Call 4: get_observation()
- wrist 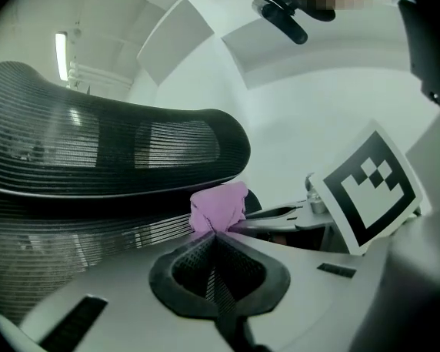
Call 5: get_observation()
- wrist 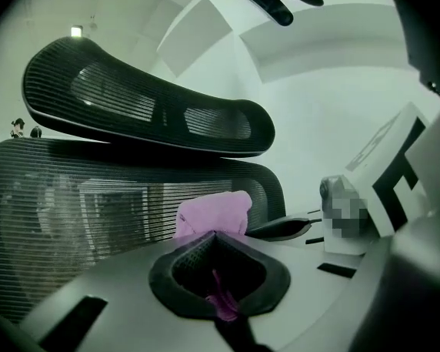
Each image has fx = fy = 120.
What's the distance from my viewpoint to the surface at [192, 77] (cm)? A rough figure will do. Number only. 44
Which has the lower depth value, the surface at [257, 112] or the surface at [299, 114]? surface at [257, 112]
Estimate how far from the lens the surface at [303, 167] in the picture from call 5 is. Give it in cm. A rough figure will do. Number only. 36
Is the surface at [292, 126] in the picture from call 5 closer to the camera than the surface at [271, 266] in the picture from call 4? No
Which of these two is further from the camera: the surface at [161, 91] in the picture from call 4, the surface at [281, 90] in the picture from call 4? surface at [161, 91] in the picture from call 4
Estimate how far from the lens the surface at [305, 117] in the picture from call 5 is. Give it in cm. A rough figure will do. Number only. 34
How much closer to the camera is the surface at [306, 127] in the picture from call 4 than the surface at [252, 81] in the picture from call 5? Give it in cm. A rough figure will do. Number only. 5
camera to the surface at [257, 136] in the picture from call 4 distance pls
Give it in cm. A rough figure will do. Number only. 41
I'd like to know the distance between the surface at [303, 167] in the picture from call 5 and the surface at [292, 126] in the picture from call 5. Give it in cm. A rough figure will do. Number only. 15
